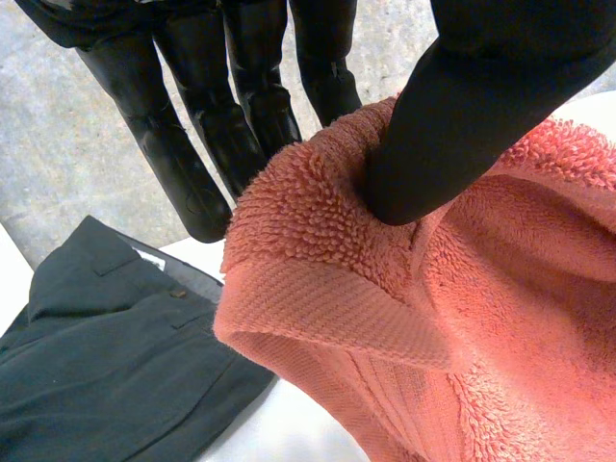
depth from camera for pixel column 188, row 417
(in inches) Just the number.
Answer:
10.7
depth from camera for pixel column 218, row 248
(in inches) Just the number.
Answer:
24.2
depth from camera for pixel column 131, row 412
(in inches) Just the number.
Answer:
10.8
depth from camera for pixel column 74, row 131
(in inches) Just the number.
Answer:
23.8
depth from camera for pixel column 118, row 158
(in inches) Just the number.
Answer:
25.0
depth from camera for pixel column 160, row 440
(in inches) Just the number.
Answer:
10.0
